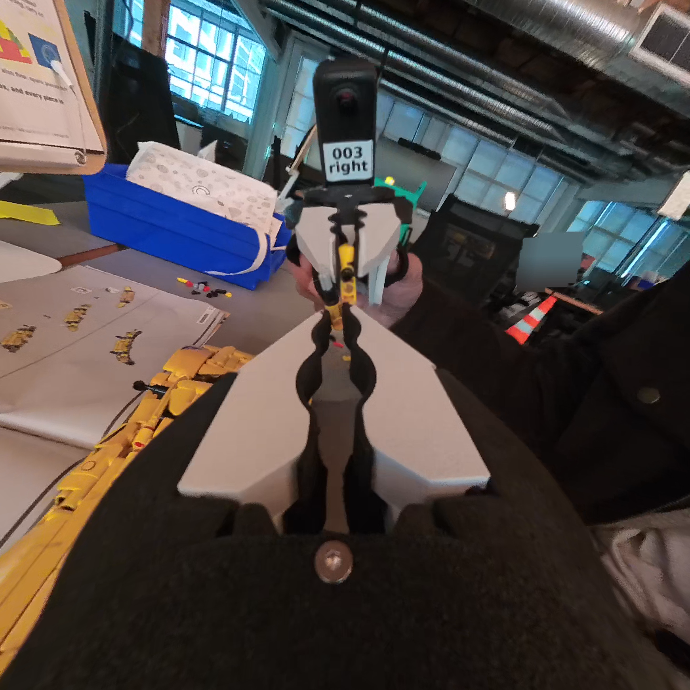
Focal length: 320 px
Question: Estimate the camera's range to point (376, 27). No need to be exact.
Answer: Point (376, 27) lies at roughly 4.24 meters from the camera.

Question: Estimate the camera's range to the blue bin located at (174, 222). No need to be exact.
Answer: The blue bin located at (174, 222) lies at roughly 0.48 meters from the camera.

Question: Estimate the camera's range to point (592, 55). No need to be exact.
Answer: Point (592, 55) lies at roughly 2.82 meters from the camera.

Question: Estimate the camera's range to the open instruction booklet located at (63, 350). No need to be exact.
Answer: The open instruction booklet located at (63, 350) lies at roughly 0.27 meters from the camera.

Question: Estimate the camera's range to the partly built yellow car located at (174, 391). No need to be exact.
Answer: The partly built yellow car located at (174, 391) lies at roughly 0.20 meters from the camera.

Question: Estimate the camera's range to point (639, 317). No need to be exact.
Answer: Point (639, 317) lies at roughly 0.33 meters from the camera.

